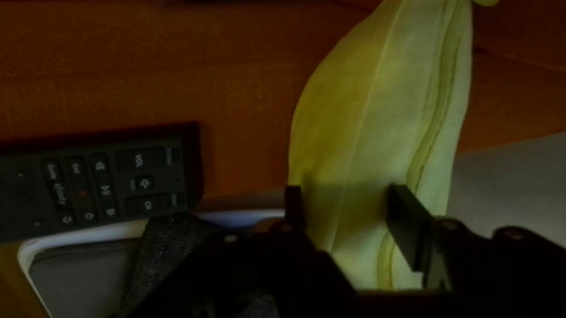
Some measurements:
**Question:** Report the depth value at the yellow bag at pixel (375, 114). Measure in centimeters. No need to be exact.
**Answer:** approx. 15 cm

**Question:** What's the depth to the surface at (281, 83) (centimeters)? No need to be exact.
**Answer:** approx. 18 cm

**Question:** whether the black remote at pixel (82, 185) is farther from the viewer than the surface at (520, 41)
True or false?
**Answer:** false

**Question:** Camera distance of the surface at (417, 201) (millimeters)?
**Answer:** approx. 148 mm

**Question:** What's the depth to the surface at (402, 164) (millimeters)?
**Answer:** approx. 155 mm

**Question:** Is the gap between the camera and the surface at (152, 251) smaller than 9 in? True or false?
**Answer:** false

